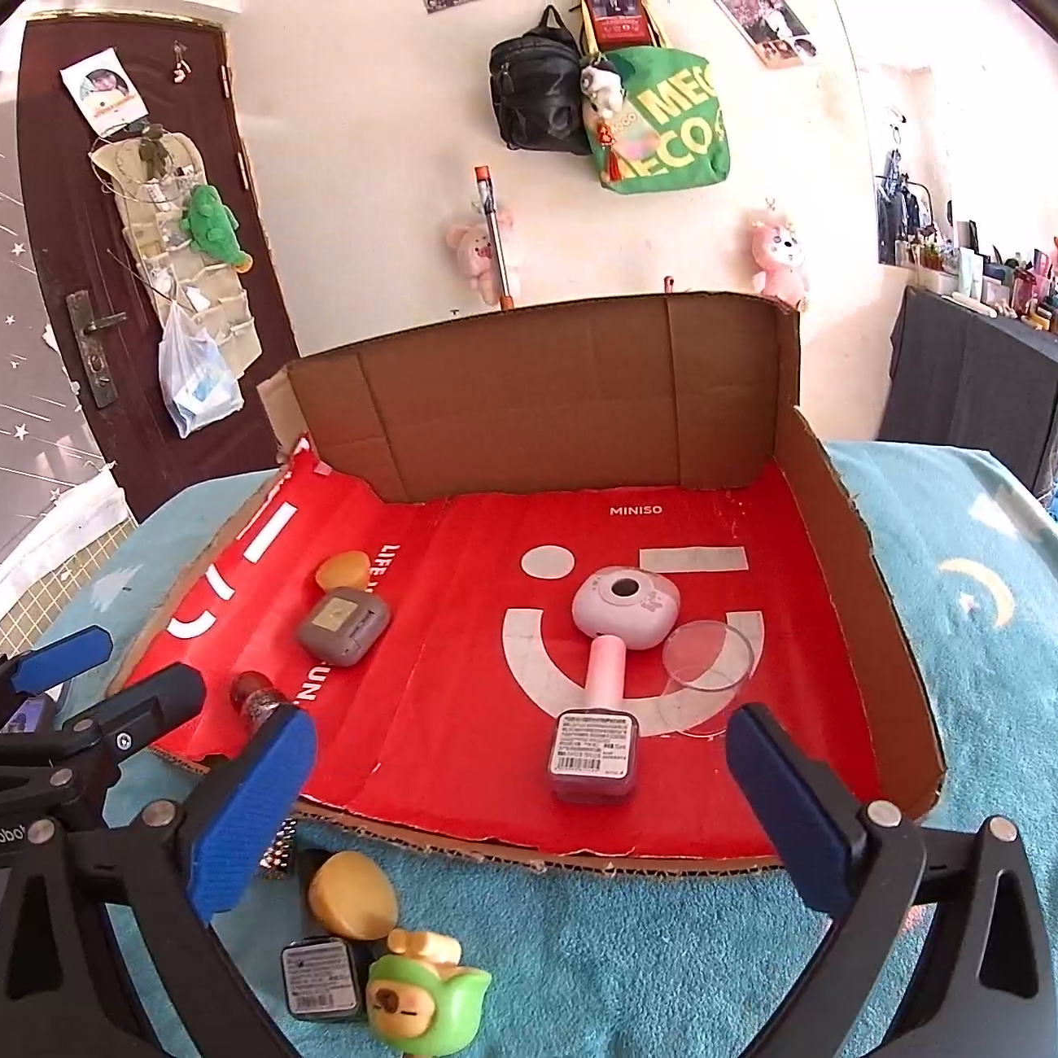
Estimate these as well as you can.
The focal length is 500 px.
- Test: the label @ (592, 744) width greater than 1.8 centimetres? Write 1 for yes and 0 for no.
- 1
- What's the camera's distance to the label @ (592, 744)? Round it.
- 18 centimetres.
